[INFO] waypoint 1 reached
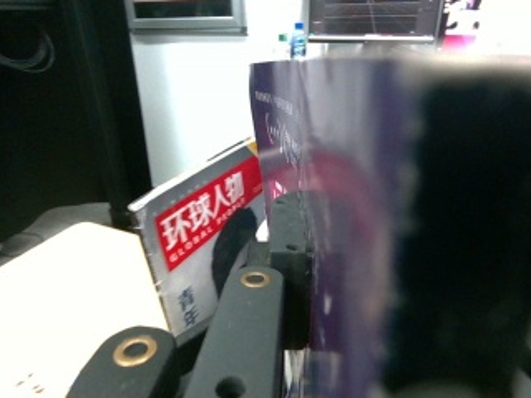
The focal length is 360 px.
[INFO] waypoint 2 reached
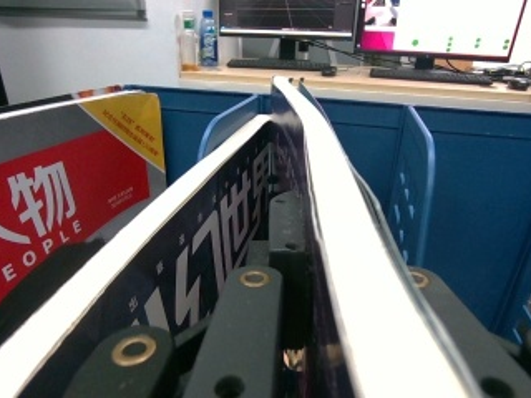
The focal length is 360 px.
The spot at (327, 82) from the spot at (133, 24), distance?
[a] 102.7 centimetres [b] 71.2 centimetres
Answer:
b
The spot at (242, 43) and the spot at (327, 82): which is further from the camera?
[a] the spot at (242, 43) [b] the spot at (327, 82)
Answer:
a
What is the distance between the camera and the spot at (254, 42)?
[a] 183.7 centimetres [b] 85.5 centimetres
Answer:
a
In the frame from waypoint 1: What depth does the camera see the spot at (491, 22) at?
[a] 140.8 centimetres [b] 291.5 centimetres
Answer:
a
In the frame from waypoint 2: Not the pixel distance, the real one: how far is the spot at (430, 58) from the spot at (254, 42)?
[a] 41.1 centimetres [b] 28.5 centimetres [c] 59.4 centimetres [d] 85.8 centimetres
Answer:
d
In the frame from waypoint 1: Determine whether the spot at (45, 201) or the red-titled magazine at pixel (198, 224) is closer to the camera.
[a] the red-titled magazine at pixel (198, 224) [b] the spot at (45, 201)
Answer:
a
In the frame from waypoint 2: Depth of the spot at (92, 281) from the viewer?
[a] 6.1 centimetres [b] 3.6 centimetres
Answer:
a
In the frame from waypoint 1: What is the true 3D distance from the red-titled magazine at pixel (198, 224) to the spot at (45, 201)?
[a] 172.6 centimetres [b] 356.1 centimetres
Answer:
a
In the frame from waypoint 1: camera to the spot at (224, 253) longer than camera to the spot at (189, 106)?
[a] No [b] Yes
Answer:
a
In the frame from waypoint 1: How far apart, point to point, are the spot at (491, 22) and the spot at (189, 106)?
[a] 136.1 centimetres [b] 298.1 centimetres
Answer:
a
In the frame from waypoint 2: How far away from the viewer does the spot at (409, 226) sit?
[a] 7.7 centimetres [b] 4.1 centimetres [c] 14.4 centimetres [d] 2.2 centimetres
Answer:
c
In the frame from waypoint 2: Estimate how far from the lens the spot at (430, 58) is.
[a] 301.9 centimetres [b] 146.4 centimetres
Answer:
b
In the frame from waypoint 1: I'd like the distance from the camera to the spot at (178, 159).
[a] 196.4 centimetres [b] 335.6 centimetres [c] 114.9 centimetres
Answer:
a
